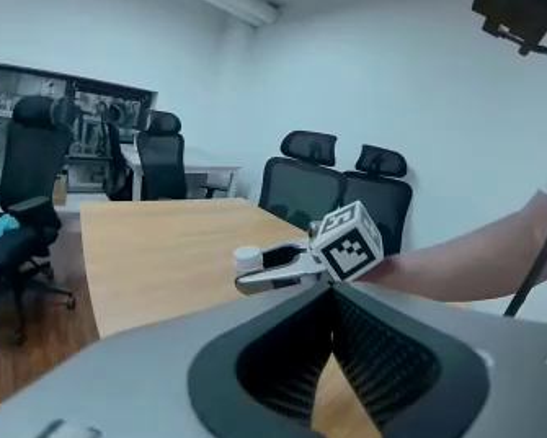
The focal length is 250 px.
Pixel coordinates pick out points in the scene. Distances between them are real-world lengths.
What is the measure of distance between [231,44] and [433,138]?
7.694 feet

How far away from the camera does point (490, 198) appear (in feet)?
2.748

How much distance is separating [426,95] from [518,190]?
651 millimetres

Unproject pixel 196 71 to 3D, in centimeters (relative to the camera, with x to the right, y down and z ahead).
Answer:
(-87.9, -148.9, 233.6)

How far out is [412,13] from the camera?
0.901 meters

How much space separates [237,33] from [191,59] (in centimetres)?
55.5

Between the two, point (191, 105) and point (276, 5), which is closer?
point (276, 5)

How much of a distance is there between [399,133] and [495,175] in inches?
21.43

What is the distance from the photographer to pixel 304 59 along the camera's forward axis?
5.234ft

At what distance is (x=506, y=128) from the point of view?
709 mm

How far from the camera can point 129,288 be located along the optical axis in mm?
596

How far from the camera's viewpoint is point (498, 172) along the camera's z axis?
78.3 cm

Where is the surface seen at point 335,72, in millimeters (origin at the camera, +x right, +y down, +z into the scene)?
(373, -956, 1395)

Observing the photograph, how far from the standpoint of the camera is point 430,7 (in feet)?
2.660

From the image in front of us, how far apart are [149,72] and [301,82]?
5.165ft

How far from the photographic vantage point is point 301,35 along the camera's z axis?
1.590 m

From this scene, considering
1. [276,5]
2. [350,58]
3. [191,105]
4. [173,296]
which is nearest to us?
[173,296]

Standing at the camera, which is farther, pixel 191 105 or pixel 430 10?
pixel 191 105

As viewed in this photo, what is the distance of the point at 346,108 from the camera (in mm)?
1373

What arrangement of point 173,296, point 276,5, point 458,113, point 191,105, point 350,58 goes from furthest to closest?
1. point 191,105
2. point 276,5
3. point 350,58
4. point 458,113
5. point 173,296

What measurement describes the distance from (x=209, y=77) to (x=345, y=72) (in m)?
1.694

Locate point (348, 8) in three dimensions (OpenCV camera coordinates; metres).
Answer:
(0.429, -1.389, 1.214)

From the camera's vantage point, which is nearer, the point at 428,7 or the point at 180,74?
the point at 428,7
